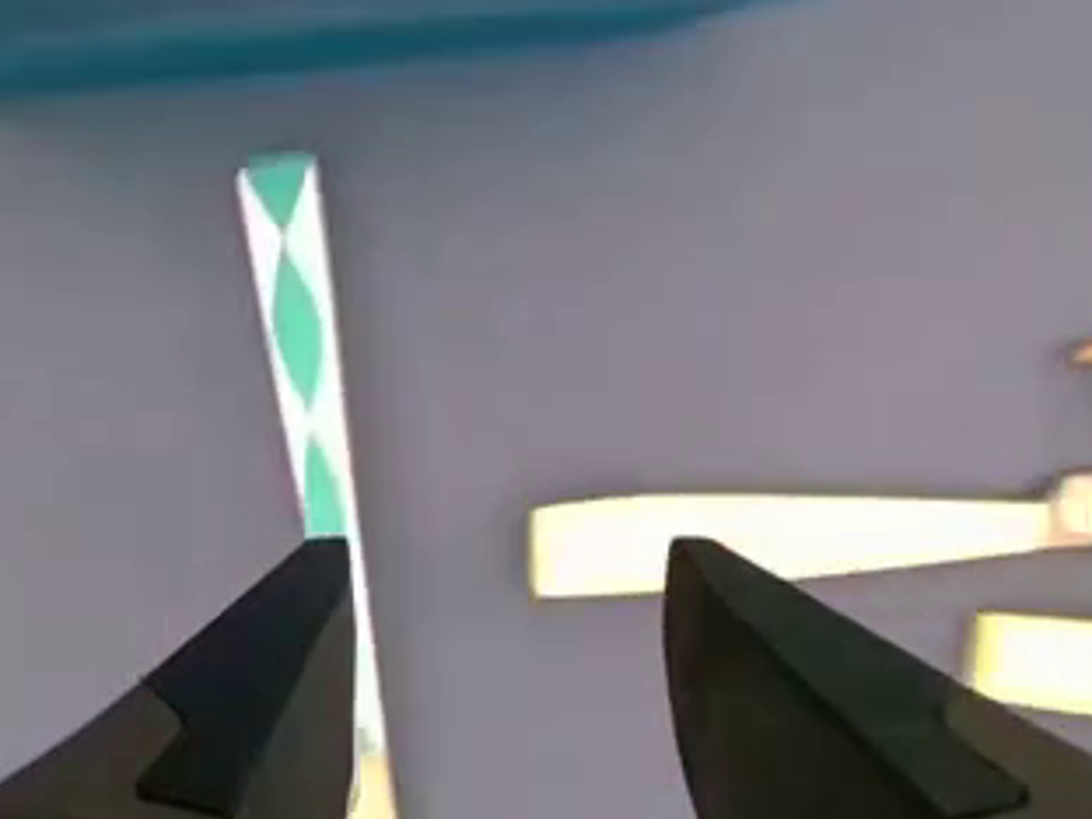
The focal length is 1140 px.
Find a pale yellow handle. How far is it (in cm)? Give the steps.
Pixel: (810, 540)
Endpoints: (531, 552), (1048, 518)
Size in pixels = sqrt((1048 - 531)^2 + (552 - 518)^2) = 518 px
Physical size ≈ 11.4 cm
Depth = focal length * physical size / size in pixels = 1140 * 11.4 / 518 = 25.1 cm
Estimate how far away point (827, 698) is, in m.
0.075
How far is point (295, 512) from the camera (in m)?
0.238
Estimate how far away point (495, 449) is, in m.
0.239
